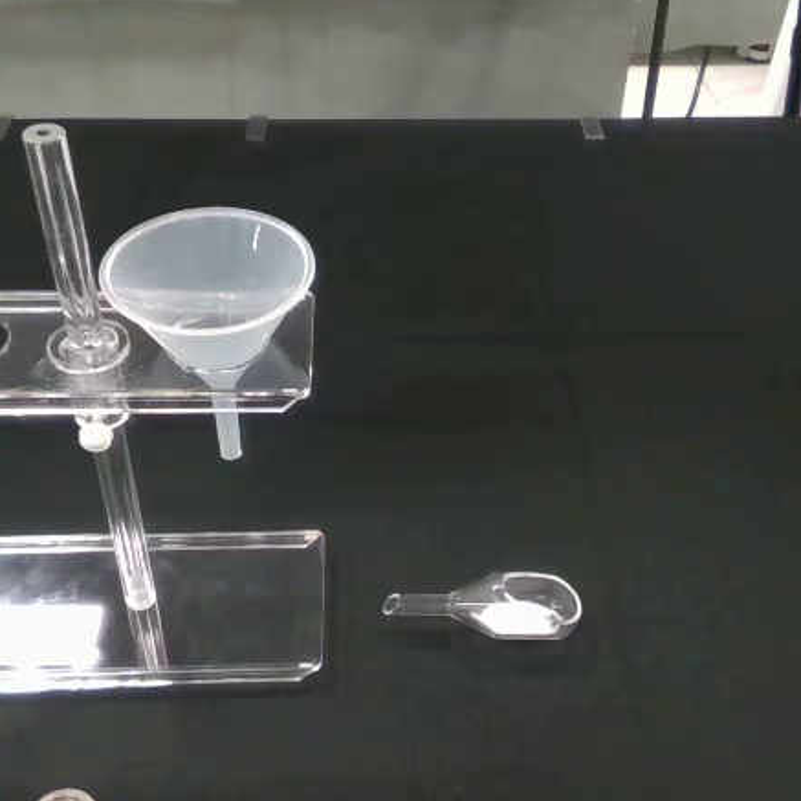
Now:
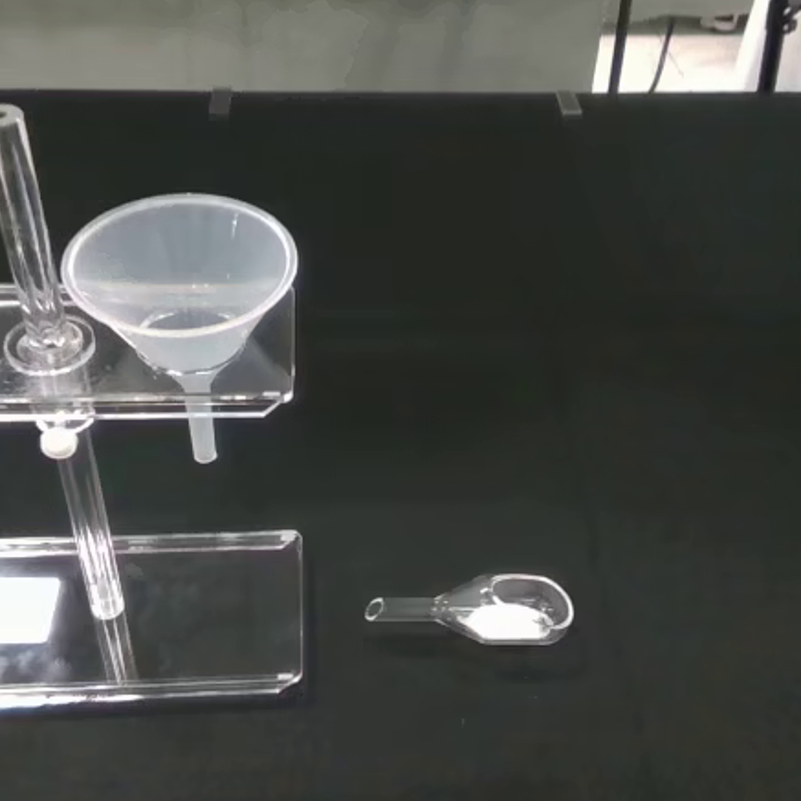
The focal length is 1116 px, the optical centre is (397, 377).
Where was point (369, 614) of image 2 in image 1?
[386, 609]
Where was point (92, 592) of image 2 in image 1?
[126, 584]
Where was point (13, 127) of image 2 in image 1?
[56, 144]
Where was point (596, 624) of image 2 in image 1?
[603, 620]
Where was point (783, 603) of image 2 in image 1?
[788, 604]
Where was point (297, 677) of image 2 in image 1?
[318, 666]
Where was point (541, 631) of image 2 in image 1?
[551, 627]
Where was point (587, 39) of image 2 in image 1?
[614, 67]
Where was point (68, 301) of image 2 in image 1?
[106, 307]
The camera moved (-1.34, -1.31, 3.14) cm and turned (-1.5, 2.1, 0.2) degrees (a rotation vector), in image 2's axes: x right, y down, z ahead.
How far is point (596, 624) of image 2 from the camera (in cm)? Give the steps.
In image 1: (603, 620)
Lens distortion: small
Corrected for the turn = (603, 620) rotated by (1.5, -2.1, -0.2) degrees = (561, 588)
Disparity in y = 588 - 624 = -36 px
Pixels from centre = 588 - 377 = 211 px
Depth = (focal length * move down - pixels from centre * move ahead) / disparity = (1116 * (-1.31) - 211 * 3.14) / (-36) = (-1461.96 - 662.54) / (-36) = -2124.5 / (-36) = 59.0 cm
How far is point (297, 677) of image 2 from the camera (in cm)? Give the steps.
In image 1: (318, 666)
Lens distortion: small
Corrected for the turn = (318, 666) rotated by (1.5, -2.1, -0.2) degrees = (278, 636)
Disparity in y = 636 - 677 = -41 px
Pixels from centre = 636 - 377 = 259 px
Depth = (focal length * move down - pixels from centre * move ahead) / disparity = (1116 * (-1.31) - 259 * 3.14) / (-41) = (-1461.96 - 813.26) / (-41) = -2275.22 / (-41) = 55.5 cm
